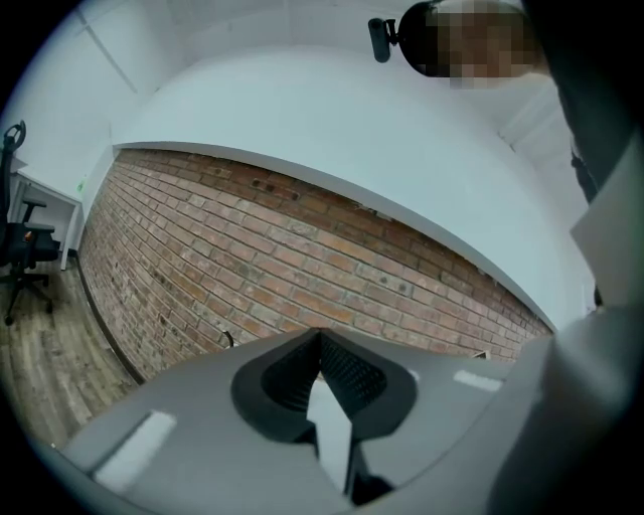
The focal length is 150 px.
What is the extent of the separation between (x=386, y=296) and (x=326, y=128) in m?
0.68

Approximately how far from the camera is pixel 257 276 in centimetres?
53.2

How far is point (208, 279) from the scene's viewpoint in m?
0.52

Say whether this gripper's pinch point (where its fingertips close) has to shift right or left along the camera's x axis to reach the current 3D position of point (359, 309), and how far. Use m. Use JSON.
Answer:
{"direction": "right", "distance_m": 0.131}

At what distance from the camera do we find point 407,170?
45.7 cm

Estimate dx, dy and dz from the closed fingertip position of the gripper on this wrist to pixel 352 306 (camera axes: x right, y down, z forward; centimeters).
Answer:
(10.5, 12.4, 41.2)

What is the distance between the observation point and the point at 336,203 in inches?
22.93

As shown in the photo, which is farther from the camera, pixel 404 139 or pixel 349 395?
pixel 404 139

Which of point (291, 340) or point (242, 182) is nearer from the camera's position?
point (291, 340)

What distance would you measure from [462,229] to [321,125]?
25.87 inches

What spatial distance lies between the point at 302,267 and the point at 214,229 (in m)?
0.40

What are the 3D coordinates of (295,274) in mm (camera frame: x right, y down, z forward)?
(-91, 63, 536)

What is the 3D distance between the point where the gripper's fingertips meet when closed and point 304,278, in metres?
0.43

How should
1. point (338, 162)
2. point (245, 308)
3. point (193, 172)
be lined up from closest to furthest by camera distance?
point (338, 162) < point (245, 308) < point (193, 172)

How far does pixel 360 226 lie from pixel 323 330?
1.707 feet

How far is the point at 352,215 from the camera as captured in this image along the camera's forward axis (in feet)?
1.89

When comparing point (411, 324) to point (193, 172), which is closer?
point (411, 324)

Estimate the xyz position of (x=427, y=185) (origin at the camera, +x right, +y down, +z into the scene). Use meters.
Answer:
(0.379, -0.254, 0.451)

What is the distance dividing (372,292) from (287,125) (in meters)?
0.72

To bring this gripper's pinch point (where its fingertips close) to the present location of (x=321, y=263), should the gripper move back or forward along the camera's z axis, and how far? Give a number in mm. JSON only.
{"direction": "forward", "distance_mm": 435}

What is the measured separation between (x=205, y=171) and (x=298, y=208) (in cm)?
55.1

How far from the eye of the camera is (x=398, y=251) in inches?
21.94

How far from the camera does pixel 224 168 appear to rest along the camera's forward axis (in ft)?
1.98

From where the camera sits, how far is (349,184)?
0.46 m

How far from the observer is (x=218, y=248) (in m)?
0.54

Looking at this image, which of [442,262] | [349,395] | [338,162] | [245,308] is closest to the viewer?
[349,395]

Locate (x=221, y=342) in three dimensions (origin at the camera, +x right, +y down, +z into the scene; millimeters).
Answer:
(-384, 334, 485)
